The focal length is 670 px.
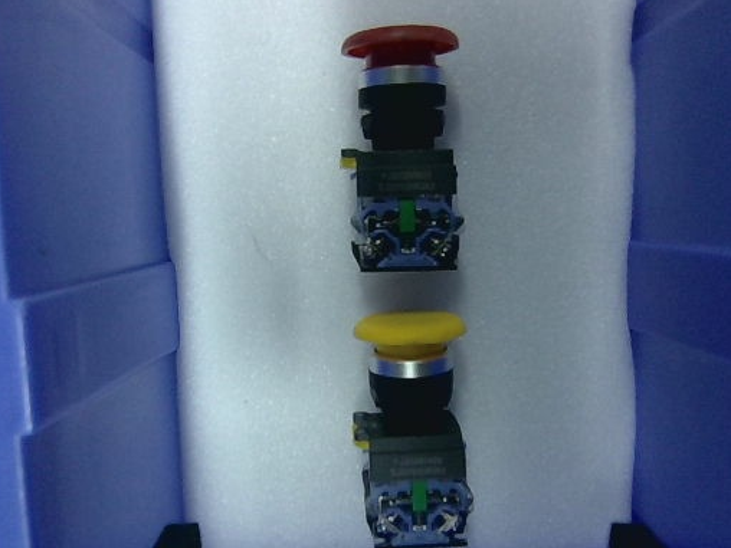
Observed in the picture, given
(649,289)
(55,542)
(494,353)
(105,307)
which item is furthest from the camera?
(494,353)

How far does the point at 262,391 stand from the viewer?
0.249 meters

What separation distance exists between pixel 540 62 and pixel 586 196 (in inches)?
1.98

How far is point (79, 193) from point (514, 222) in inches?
5.77

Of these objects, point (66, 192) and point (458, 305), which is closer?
point (66, 192)

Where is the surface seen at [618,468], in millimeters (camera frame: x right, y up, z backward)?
(95, -73, -249)

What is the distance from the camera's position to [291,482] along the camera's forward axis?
9.90 inches

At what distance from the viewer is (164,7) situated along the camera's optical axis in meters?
0.239

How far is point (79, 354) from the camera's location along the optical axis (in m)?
0.169

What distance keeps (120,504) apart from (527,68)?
19.7cm

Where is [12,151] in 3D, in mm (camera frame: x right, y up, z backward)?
(-77, 27, -147)

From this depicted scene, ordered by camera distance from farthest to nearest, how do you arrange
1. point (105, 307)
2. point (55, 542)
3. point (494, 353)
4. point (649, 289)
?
1. point (494, 353)
2. point (649, 289)
3. point (105, 307)
4. point (55, 542)

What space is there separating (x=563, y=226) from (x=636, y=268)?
0.096 ft

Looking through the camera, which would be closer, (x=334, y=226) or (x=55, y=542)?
(x=55, y=542)

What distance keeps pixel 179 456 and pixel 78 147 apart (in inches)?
4.87

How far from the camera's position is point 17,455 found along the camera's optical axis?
143 mm

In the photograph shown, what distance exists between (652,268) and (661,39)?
0.074 metres

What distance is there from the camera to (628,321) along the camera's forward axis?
0.805 feet

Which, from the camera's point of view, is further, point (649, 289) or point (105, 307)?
point (649, 289)

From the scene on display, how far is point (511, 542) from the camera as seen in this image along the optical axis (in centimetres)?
25.2

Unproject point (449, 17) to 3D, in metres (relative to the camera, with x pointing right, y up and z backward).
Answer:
(0.030, 0.091, -0.240)

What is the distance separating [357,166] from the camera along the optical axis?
21.4cm

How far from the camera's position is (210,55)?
24.1 cm
